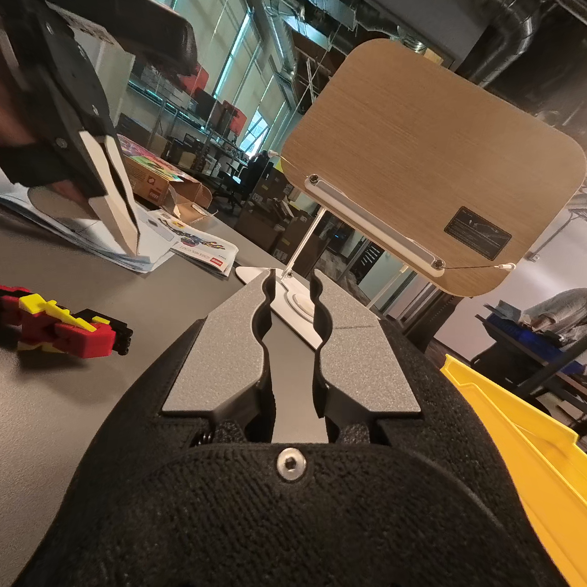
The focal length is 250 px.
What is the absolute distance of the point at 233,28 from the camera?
13.467 feet

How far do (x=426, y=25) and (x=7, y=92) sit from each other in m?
3.040

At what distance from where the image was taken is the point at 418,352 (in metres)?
0.081

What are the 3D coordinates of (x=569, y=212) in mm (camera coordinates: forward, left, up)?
(3822, -4287, 1255)

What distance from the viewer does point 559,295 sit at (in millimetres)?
2006

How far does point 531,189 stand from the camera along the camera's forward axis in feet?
1.002

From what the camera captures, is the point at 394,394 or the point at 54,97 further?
the point at 54,97

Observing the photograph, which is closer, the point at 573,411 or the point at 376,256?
the point at 573,411

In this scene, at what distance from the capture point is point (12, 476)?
95mm

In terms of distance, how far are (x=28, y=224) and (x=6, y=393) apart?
0.543 feet

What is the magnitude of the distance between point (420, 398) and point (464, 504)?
25 millimetres

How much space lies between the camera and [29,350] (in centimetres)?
13.2

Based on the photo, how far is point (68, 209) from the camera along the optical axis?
0.632 feet

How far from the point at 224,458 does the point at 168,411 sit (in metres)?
0.023

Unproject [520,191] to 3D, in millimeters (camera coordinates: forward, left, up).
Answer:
(307, -283, 127)

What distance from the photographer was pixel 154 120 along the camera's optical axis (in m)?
3.636

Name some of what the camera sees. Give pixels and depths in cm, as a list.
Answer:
- wood-grain board [429, 165]: 32.3 cm
- opened cardboard set box [158, 181]: 36.9 cm
- yellow plastic bin [524, 460]: 14.7 cm
- grey table [63, 413]: 11.9 cm

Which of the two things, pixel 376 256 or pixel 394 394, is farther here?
pixel 376 256
